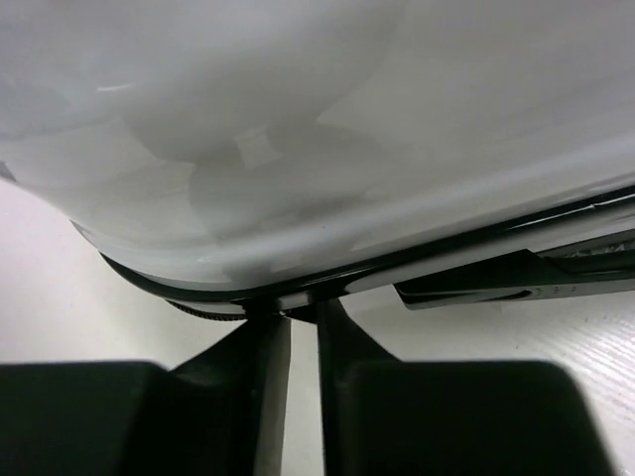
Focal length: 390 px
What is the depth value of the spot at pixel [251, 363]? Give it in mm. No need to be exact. 76
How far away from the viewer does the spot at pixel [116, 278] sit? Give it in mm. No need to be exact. 276
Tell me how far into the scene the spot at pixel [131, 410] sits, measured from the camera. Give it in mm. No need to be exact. 33
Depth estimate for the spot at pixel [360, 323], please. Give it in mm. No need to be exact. 214
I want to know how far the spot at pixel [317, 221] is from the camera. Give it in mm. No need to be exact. 86
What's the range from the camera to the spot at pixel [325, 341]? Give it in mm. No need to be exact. 90
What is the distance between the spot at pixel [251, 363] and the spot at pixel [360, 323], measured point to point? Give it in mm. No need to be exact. 144
